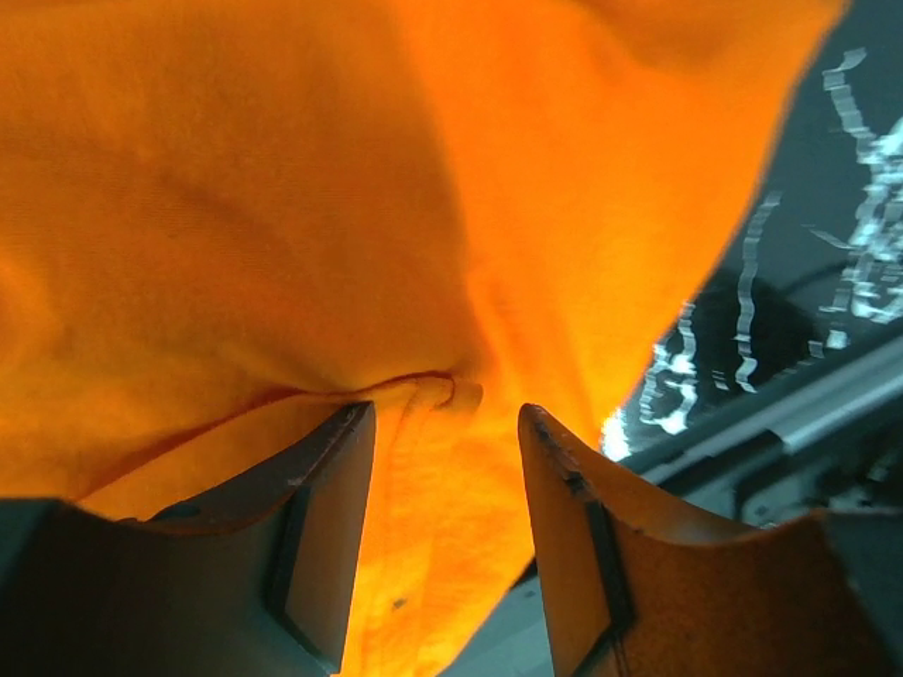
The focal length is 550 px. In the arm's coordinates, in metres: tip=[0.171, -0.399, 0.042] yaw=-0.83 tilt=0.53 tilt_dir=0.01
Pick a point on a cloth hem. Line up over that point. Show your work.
Cloth hem: pixel (423, 388)
Going straight down, the gripper lands at: (442, 408)
Offset right in the picture: about -0.005 m
Offset up in the picture: about 0.009 m
Picture right, in the arm's axes = (cos(yaw), sin(yaw)) = (cos(-0.83), sin(-0.83)) = (0.675, -0.738)
Picture up, in the arm's axes = (-sin(yaw), cos(yaw)) = (0.738, 0.675)
Move = offset right * picture right + offset up * picture up = -0.005 * (0.675, -0.738) + 0.009 * (0.738, 0.675) = (0.003, 0.010) m
Goal = tip + move = (0.171, -0.399) + (0.003, 0.010) = (0.174, -0.389) m
Distance to move = sqrt(0.003^2 + 0.010^2) = 0.010 m
Lined up to begin with (within 0.02 m)? 0.010 < 0.02, so yes
